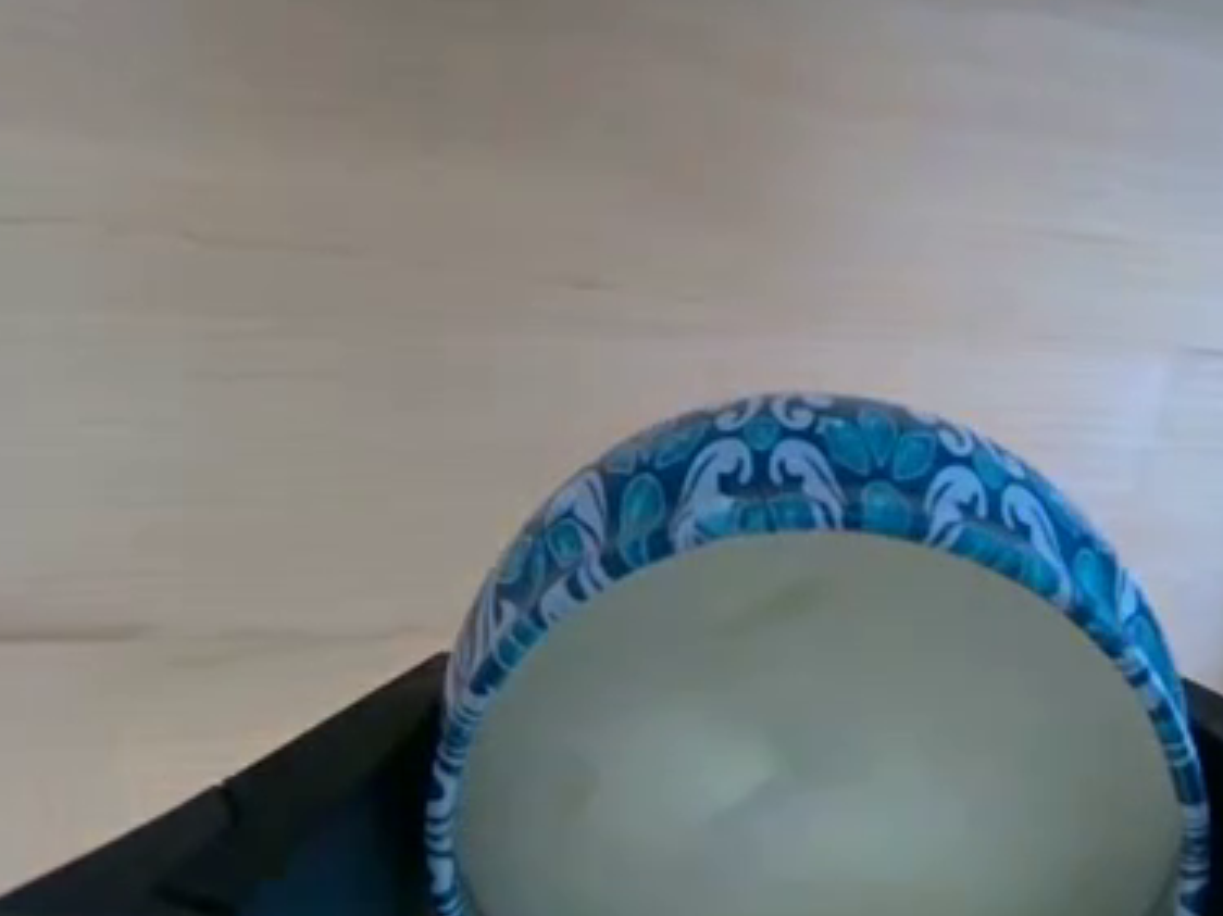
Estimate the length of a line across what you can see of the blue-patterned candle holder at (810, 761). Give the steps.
True size: about 5.5 cm
Edge pixels: (438, 754), (1195, 754)
Size in pixels = 1195 - 438 = 757 px
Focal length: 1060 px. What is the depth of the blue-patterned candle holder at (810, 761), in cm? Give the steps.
Depth = focal length * true size / size in pixels = 1060 * 5.5 / 757 = 7.7 cm
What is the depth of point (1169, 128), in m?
0.15
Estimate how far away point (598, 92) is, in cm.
12.9
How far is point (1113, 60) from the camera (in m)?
0.14
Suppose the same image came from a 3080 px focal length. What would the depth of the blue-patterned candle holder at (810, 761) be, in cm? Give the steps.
Depth = focal length * true size / size in pixels = 3080 * 5.5 / 757 = 22.4 cm
